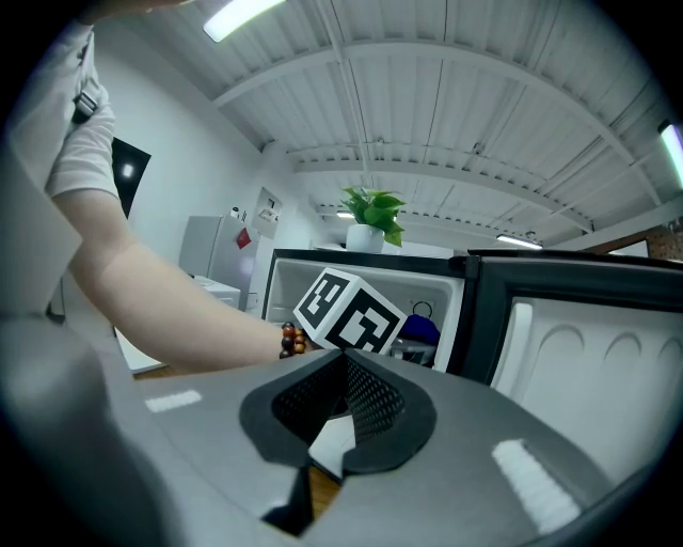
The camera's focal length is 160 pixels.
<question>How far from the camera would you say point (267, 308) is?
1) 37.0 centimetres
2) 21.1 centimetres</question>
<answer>1) 37.0 centimetres</answer>
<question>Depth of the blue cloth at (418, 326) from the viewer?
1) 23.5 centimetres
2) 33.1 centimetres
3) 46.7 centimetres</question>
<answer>1) 23.5 centimetres</answer>
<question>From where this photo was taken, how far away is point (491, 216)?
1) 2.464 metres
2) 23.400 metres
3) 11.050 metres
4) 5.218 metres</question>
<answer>1) 2.464 metres</answer>
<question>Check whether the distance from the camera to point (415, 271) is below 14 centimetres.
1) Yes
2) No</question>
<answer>2) No</answer>
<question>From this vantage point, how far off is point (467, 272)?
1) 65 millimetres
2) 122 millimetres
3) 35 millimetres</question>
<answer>2) 122 millimetres</answer>
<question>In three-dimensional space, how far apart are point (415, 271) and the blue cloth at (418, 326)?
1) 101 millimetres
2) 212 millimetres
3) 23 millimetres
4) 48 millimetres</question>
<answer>1) 101 millimetres</answer>
